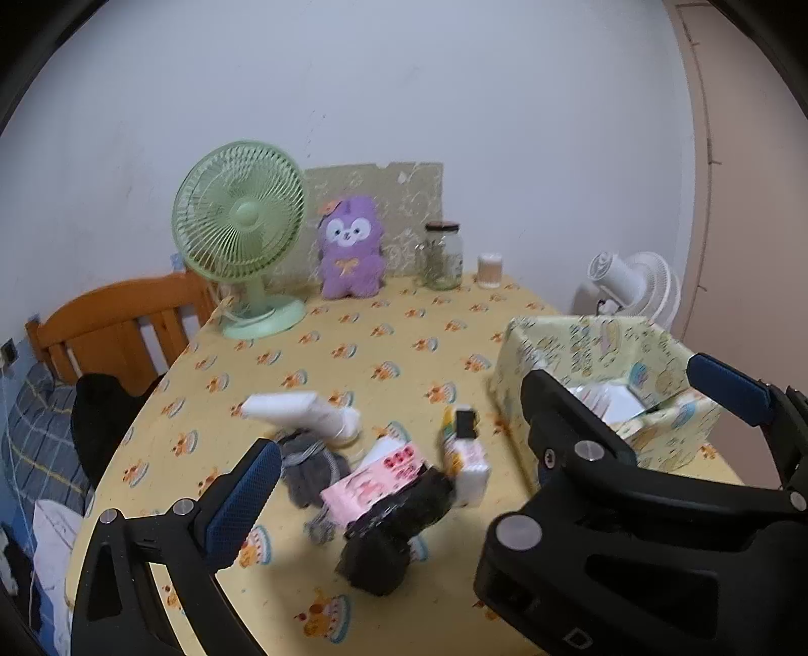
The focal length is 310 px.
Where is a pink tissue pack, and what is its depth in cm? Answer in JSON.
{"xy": [376, 481], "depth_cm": 22.7}
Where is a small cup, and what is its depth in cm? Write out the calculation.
Pixel: (490, 269)
Opposite edges: (488, 286), (490, 254)
Span in pixels = sqrt((490 - 488)**2 + (286 - 254)**2) = 32 px
True span ~ 7.1 cm
Distance = focal length * true span / span in pixels = 310 * 7.1 / 32 = 68.8 cm
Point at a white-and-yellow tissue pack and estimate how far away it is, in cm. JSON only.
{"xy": [466, 462], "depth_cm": 20.6}
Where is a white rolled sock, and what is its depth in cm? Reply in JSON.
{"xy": [308, 414], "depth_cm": 22.1}
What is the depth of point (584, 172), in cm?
67.6
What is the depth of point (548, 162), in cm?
65.4
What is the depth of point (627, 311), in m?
0.697
